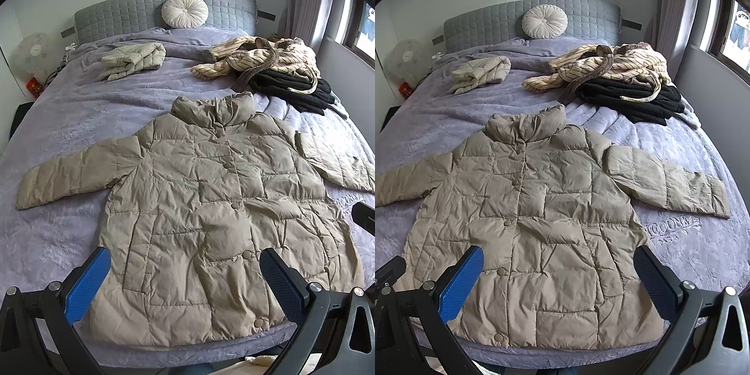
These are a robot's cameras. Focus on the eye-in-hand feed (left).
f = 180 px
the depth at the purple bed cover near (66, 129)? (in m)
Maybe 0.517m.
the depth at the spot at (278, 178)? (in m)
Maybe 0.355m.
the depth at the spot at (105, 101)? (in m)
Maybe 0.588m.
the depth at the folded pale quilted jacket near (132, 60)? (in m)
Maybe 0.636m.
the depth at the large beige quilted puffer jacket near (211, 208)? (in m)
Maybe 0.330m.
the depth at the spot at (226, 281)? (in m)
Maybe 0.241m.
